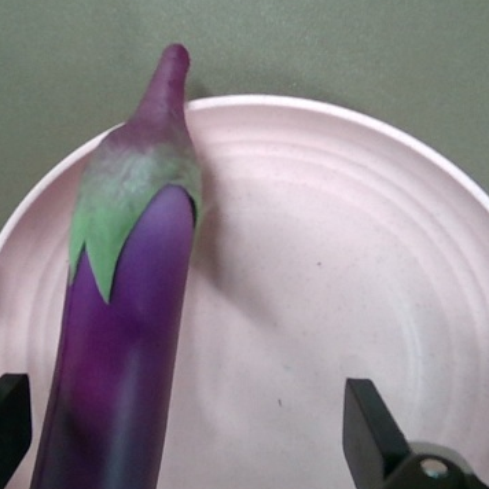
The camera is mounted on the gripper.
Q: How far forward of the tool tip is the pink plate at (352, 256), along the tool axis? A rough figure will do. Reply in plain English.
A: About 24 millimetres.
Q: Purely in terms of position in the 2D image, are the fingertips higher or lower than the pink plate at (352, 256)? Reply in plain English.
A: The fingertips are lower in the 2D image.
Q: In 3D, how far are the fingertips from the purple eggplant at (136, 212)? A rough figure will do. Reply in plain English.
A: I estimate 66 millimetres.
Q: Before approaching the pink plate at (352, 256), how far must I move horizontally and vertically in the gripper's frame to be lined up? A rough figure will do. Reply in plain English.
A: It's 56 millimetres right and 44 millimetres up.
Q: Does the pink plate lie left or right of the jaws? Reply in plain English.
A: From what I can see, right.
